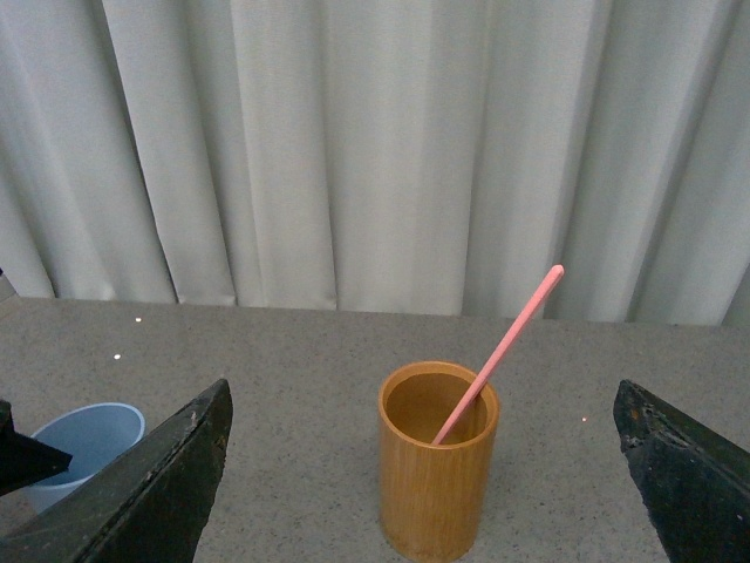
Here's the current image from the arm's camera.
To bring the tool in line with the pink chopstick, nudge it right.
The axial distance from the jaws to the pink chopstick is 0.185 metres.
